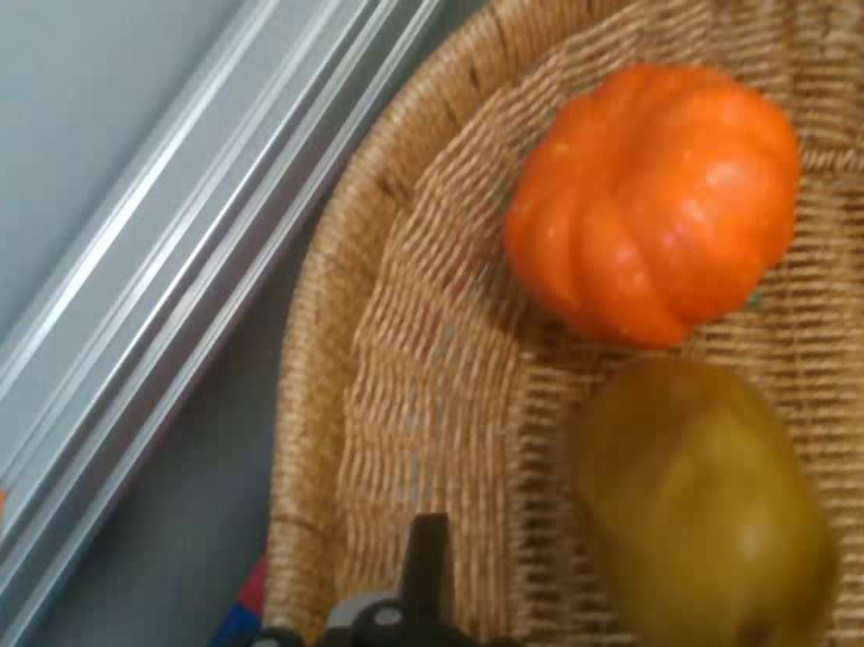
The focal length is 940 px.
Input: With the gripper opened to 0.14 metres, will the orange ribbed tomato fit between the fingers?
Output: Yes.
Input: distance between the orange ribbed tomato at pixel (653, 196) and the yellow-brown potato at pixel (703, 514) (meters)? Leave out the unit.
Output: 0.081
